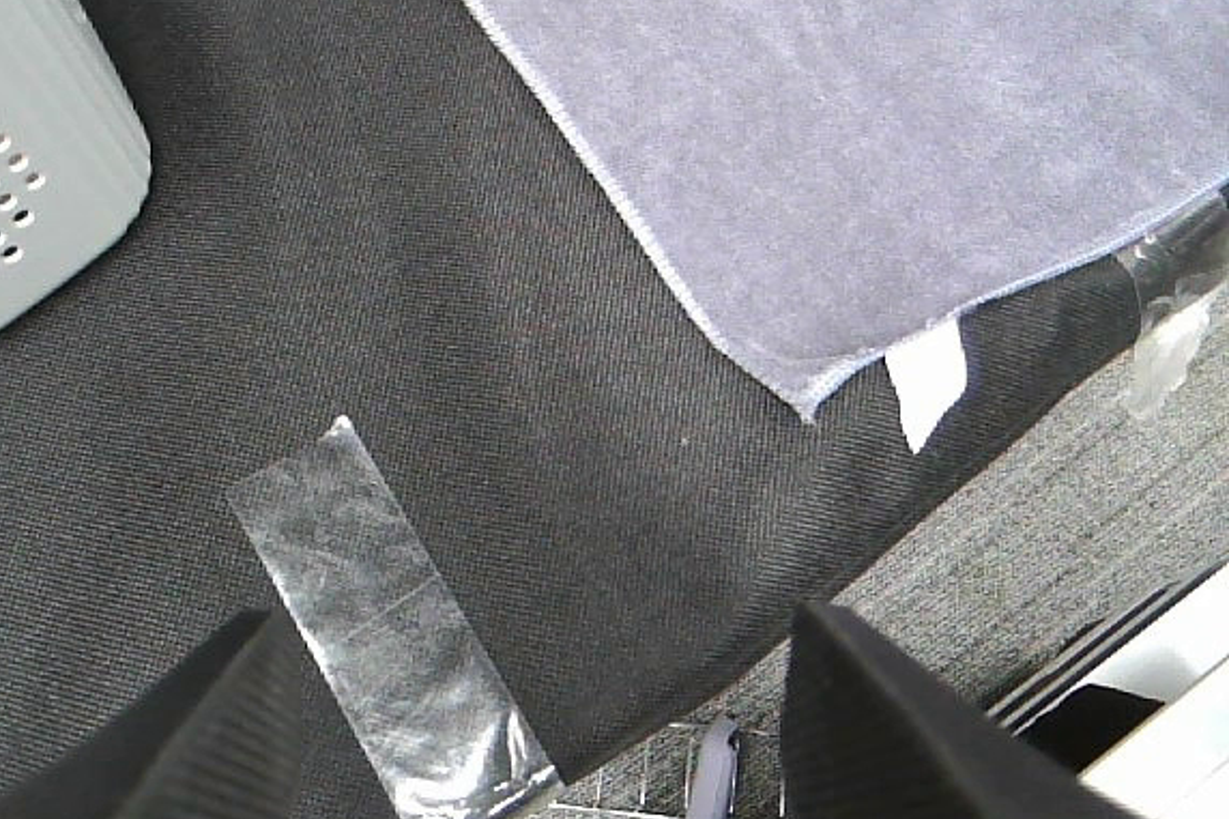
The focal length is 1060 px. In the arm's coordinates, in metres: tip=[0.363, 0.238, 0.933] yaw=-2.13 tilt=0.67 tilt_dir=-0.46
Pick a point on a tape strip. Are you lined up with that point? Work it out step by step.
Tape strip: pixel (458, 757)
Where the gripper would land, going straight down: (573, 720)
Offset right in the image ≈ -0.034 m
Offset up in the image ≈ -0.010 m
Image right, in the arm's axes = (cos(yaw), sin(yaw)) = (cos(-2.13), sin(-2.13)) = (-0.531, -0.848)
Image up, in the arm's axes = (-sin(yaw), cos(yaw)) = (0.848, -0.531)
Move = offset right × image right + offset up × image up = -0.034 × (-0.531, -0.848) + (-0.010) × (0.848, -0.531) = (0.010, 0.034) m
New position = tip + move = (0.363, 0.238) + (0.010, 0.034) = (0.373, 0.272) m
Length of the move = √(0.010² + 0.034²) = 0.035 m
Lined up (within 0.02 m)? 0.035 ≥ 0.02, so no
